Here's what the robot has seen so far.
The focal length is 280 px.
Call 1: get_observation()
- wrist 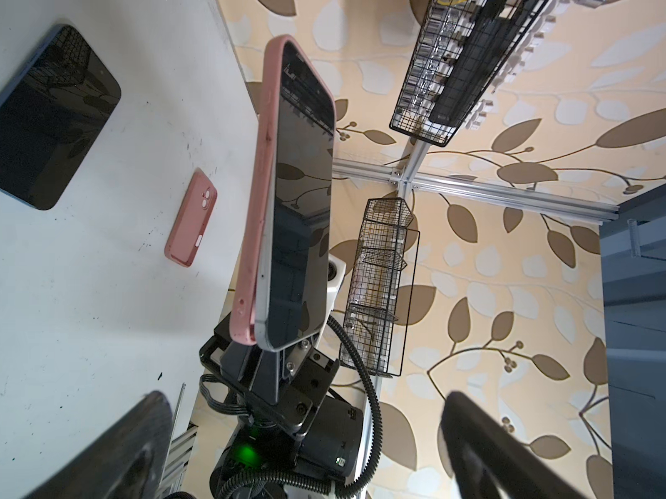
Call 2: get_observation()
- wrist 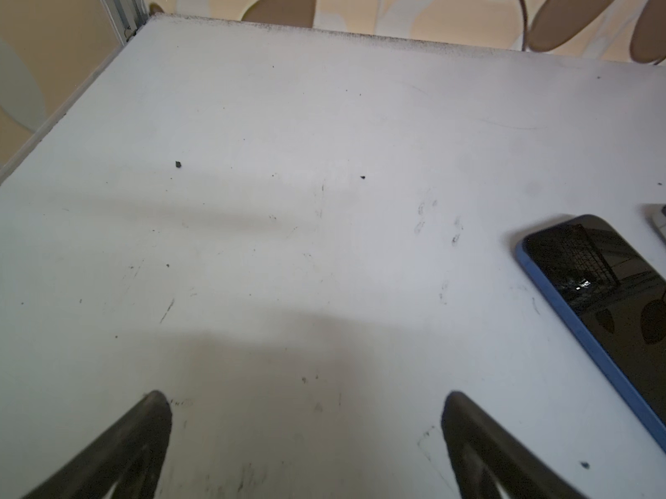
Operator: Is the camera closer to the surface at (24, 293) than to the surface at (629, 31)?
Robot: yes
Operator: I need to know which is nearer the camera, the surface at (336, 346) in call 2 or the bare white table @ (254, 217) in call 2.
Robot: surface at (336, 346) in call 2
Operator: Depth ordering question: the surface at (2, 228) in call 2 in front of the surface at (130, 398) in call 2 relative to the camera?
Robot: no
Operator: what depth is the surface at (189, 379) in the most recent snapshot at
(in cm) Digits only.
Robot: 13.1
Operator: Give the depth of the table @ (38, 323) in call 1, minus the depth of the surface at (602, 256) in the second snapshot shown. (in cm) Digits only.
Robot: 5.7
